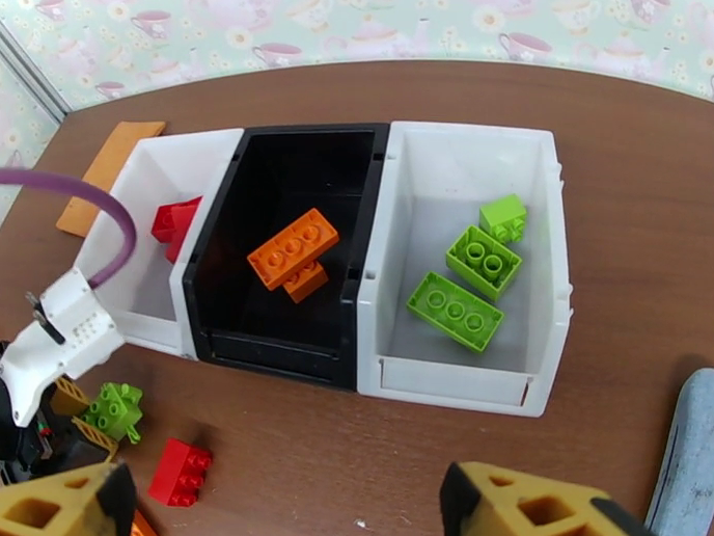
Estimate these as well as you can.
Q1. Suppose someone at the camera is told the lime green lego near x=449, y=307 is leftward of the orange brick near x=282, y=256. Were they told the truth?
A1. no

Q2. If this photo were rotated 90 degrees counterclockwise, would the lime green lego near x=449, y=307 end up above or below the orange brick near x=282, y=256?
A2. above

